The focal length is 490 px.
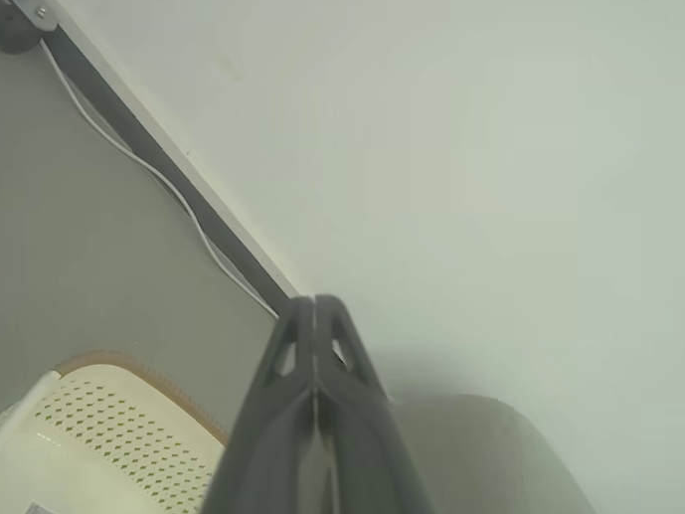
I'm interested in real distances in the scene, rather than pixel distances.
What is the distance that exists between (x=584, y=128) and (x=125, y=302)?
0.630 metres

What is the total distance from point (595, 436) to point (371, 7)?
0.866 meters

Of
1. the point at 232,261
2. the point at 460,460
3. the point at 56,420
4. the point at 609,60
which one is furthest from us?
the point at 232,261

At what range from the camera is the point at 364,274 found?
81.9 cm

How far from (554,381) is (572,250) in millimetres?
284

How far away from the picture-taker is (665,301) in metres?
0.735

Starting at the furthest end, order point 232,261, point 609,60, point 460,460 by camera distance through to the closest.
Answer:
point 232,261 > point 460,460 > point 609,60

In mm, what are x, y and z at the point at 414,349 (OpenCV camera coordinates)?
(134, 171, 896)

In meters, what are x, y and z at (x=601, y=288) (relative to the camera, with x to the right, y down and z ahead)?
(0.396, 0.049, 0.744)

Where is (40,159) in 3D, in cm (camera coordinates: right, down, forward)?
(-38.5, -12.5, 60.3)

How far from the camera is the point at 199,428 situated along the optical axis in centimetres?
46.4

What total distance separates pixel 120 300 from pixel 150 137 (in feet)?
0.865

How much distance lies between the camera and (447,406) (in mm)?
766

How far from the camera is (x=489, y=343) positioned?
2.802 ft

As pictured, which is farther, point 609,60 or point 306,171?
point 306,171

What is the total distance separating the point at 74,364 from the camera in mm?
368

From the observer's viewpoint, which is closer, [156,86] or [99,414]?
[99,414]

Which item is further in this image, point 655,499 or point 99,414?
point 655,499

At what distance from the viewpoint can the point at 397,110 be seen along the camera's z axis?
2.138 ft

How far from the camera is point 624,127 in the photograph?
608 mm

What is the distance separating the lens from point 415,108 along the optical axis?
0.646 meters

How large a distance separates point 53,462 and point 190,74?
1.690 ft

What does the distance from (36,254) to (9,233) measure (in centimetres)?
3.6
